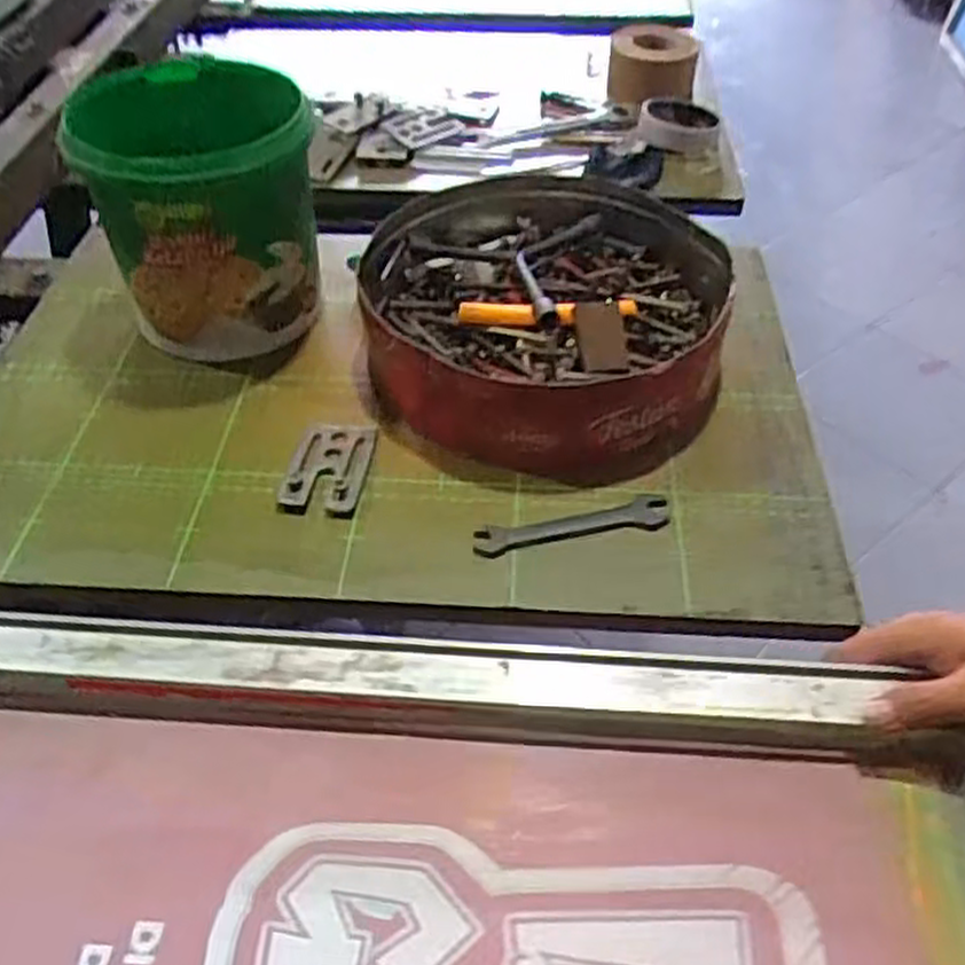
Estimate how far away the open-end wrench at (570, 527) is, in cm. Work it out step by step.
Edge pixels: (474, 542), (669, 509)
Actual size parallel to the image plane ≈ 12.4 cm
Apparent size = sqrt((669 - 474)^2 + (542 - 509)^2) = 198 px
Focal length ≈ 900 px
Distance from the camera = focal length * actual size / apparent size = 900 * 12.4 / 198 = 56.4 cm
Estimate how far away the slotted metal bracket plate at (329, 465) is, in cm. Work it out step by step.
Edge pixels: (277, 507), (375, 428)
Actual size parallel to the image plane ≈ 8.4 cm
Apparent size = sqrt((375 - 277)^2 + (507 - 428)^2) = 126 px
Distance from the camera = focal length * actual size / apparent size = 900 * 8.4 / 126 = 60.0 cm
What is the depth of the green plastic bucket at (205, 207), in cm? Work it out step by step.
Edge pixels: (190, 53), (190, 361)
Actual size parallel to the image plane ≈ 22.6 cm
Apparent size = 361 - 53 = 308 px
Distance from the camera = focal length * actual size / apparent size = 900 * 22.6 / 308 = 66.0 cm
